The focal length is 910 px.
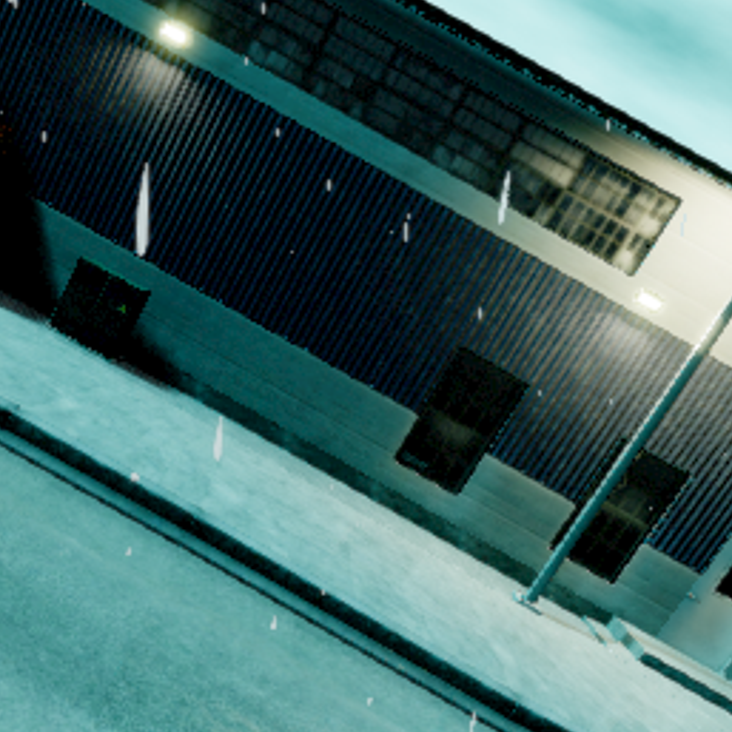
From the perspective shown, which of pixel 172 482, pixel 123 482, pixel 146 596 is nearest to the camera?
pixel 146 596

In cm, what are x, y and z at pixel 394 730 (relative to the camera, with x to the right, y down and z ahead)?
(27, 327, 785)

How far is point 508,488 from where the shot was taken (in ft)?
59.8

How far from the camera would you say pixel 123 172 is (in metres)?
17.8

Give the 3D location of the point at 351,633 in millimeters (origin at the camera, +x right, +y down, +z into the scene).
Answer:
(-150, 2885, 9519)

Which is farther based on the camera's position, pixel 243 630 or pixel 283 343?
pixel 283 343

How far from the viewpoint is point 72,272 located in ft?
54.9

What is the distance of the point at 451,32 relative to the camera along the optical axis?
17.8 meters

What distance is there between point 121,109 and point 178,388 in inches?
208

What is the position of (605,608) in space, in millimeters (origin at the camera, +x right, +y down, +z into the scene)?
(4663, 4877, 18355)

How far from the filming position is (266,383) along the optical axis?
18057mm

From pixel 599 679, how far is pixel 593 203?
878 cm

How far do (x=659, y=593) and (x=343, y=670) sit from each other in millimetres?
11555

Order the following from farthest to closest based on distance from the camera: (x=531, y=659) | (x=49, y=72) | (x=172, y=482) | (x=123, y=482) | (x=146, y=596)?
(x=49, y=72)
(x=531, y=659)
(x=172, y=482)
(x=123, y=482)
(x=146, y=596)

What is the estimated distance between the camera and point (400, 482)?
18192 millimetres

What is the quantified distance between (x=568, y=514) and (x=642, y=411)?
91.0 inches

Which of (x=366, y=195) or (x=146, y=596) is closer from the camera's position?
(x=146, y=596)

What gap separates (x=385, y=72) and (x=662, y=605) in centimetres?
1134

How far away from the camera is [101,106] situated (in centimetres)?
1778

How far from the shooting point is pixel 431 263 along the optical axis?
1800cm

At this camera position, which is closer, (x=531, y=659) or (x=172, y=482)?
(x=172, y=482)

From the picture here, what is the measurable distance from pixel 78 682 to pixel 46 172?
14.2 metres

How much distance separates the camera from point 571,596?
60.2 ft
